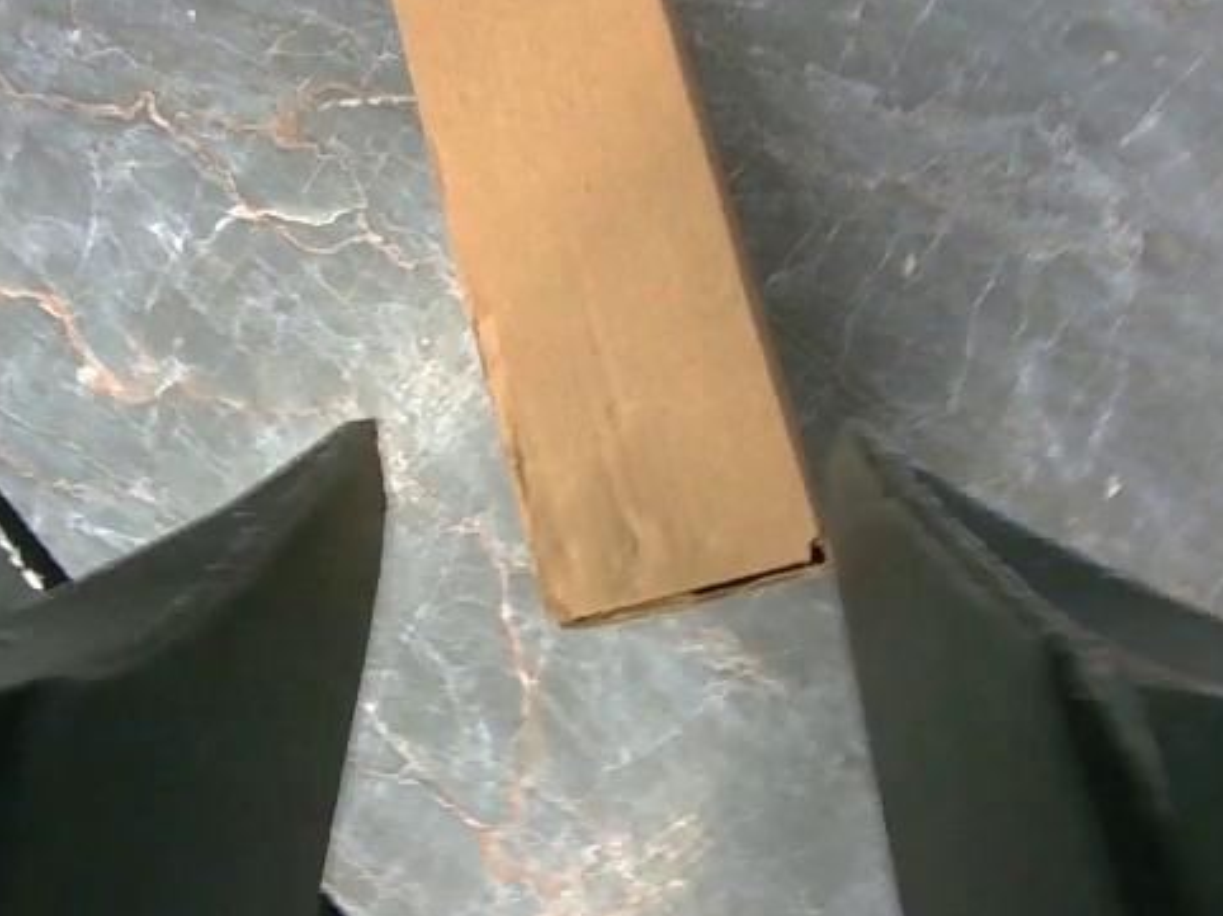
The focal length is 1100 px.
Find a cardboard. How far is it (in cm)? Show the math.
Pixel: (617, 320)
Opposite edges: (444, 195), (704, 128)
Span in pixels = sqrt((704 - 444)^2 + (195 - 128)^2) = 268 px
Actual span: about 5.0 cm
Depth = focal length * actual span / span in pixels = 1100 * 5.0 / 268 = 20.5 cm
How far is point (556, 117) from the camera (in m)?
0.207
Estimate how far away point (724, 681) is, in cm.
27.7
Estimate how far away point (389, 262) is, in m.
0.308
